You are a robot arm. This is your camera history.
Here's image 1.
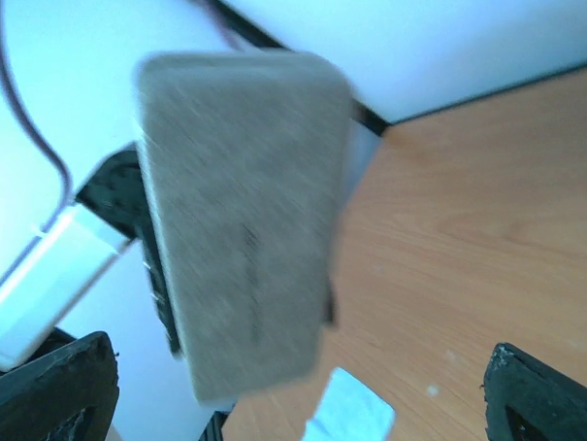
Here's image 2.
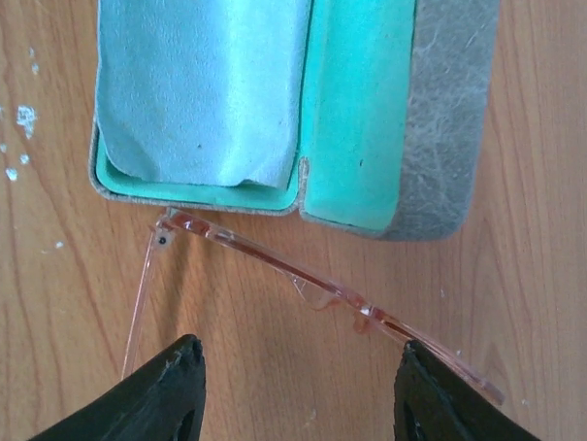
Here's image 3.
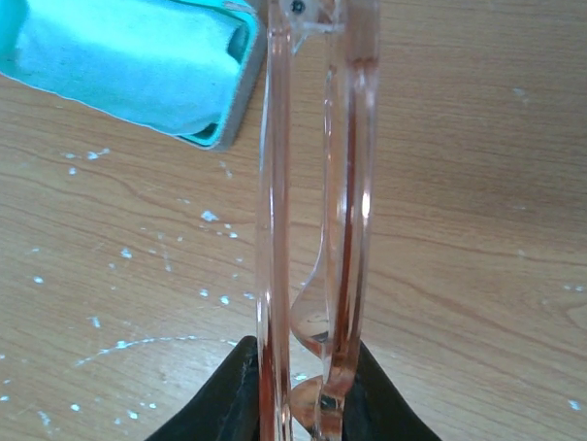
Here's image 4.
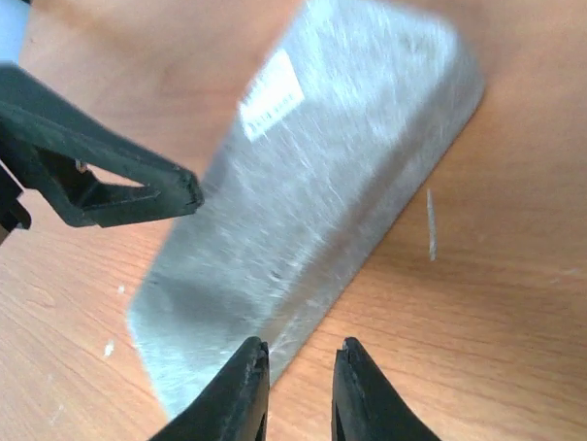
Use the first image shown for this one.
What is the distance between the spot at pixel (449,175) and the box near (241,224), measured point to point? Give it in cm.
approximately 46.0 centimeters
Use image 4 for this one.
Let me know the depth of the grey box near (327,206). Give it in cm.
approximately 10.9 centimeters
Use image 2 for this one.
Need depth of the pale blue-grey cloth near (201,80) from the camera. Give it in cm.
approximately 12.2 centimeters
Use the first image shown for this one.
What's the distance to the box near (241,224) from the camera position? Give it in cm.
approximately 13.7 centimeters
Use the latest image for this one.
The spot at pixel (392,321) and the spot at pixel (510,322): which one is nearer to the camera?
the spot at pixel (510,322)
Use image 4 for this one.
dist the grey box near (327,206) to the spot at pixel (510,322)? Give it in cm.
approximately 6.1 centimeters
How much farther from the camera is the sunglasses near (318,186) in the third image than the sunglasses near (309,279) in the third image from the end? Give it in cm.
2.5 centimeters
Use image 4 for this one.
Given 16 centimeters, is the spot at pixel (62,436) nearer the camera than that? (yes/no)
no
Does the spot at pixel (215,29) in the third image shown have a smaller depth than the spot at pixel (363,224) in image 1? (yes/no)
yes
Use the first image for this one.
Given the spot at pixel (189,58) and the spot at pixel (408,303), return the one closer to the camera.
the spot at pixel (189,58)
